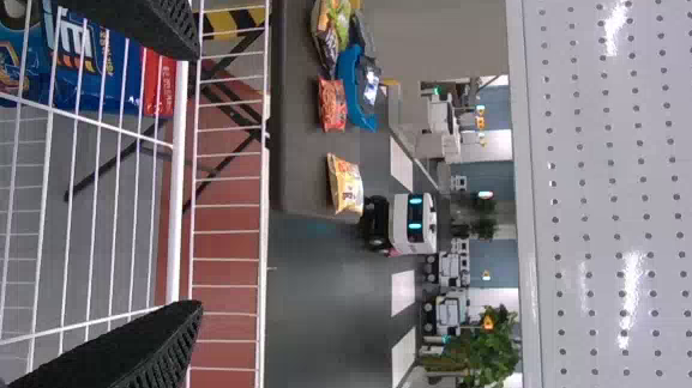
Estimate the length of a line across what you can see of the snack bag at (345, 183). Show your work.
Real size ~ 16.5 cm
Edges: (342, 160), (350, 210)
Size in the image = sqrt((350 - 342)**2 + (210 - 160)**2) = 51 px
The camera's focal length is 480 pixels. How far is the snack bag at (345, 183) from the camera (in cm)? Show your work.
Depth = focal length * real size / size in the image = 480 * 16.5 / 51 = 155.3 cm
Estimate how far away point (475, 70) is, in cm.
231.1
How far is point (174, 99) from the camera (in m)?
0.535
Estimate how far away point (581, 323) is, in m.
0.391
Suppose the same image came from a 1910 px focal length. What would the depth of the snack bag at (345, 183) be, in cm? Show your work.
Depth = focal length * real size / size in the image = 1910 * 16.5 / 51 = 617.9 cm
